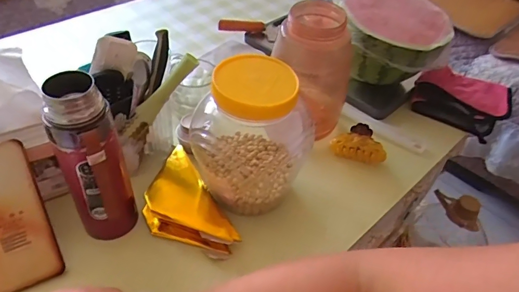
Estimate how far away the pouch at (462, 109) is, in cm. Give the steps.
Edges: (419, 76), (507, 118)
True span ≈ 17.9 cm
Apparent span = √((507 - 419)² + (118 - 76)²) = 98 px
Focal length ≈ 400 px
Depth = focal length · true span / apparent span = 400 · 17.9 / 98 = 73.1 cm
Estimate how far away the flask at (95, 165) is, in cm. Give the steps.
Edges: (61, 71), (117, 238)
True span ≈ 19.0 cm
Apparent span = √((117 - 61)² + (238 - 71)²) = 176 px
Depth = focal length · true span / apparent span = 400 · 19.0 / 176 = 43.2 cm
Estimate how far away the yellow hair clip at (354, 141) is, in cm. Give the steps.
Edges: (329, 146), (383, 146)
True span ≈ 8.3 cm
Apparent span = 383 - 329 = 54 px
Depth = focal length · true span / apparent span = 400 · 8.3 / 54 = 61.5 cm
